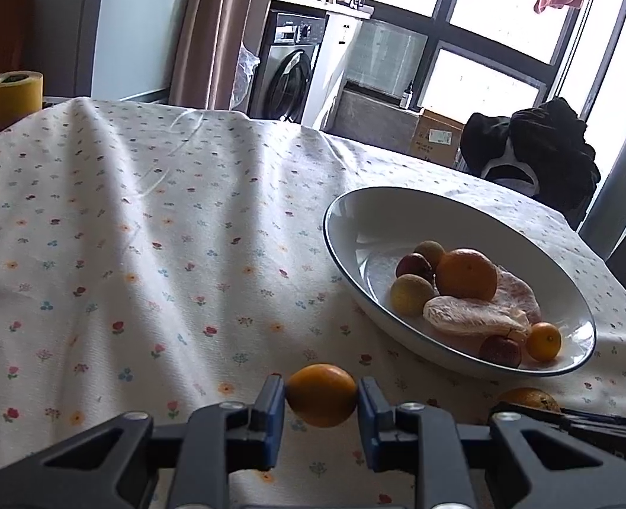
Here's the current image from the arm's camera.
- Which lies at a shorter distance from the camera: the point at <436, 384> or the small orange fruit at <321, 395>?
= small orange fruit at <321, 395>
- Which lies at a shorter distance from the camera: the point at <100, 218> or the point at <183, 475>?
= point at <183, 475>
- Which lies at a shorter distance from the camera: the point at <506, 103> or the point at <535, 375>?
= point at <535, 375>
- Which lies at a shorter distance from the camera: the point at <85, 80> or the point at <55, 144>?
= point at <55, 144>
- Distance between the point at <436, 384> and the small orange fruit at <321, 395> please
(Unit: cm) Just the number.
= 12.8
